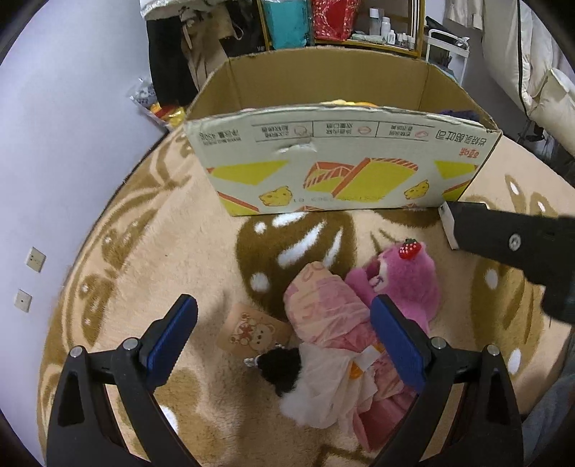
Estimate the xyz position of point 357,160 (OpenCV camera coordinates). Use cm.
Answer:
(5.1, -5.2, 14.3)

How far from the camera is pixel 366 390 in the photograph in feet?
0.28

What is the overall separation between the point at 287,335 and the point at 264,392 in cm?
4.9

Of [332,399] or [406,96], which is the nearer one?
[332,399]

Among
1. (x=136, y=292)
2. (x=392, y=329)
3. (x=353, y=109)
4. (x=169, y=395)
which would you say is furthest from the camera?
(x=136, y=292)

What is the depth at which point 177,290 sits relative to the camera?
181 millimetres

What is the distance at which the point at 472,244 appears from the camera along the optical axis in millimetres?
139

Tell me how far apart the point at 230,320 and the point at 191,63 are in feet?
3.40

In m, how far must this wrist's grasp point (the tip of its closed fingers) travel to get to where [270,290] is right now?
0.05

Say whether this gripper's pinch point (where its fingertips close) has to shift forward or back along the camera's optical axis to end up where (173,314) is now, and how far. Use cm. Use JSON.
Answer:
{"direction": "back", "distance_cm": 4.6}

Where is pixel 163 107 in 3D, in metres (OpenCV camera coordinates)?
(-0.553, -0.583, 0.784)

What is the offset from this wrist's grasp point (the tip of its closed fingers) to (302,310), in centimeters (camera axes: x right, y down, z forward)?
(1.2, 1.6, 1.2)

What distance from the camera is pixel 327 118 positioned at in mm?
113

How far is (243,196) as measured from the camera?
18.1 centimetres

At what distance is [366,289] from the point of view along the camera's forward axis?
0.14 m

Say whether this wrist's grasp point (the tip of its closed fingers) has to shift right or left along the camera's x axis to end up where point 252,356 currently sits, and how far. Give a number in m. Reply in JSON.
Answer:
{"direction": "left", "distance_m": 0.024}

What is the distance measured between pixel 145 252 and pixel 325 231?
0.18m

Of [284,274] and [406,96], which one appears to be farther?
[406,96]

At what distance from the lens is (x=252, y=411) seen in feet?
0.41

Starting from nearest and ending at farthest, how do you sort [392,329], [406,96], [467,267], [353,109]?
[392,329] < [353,109] < [467,267] < [406,96]

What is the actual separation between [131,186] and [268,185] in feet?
0.86

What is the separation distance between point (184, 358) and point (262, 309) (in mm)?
81

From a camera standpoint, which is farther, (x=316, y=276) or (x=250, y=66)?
(x=250, y=66)

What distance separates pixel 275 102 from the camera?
9.27 inches

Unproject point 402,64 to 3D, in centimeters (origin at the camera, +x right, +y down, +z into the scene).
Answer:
(13.7, -19.7, 17.2)

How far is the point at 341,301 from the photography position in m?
0.13

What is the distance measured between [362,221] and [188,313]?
0.17 meters
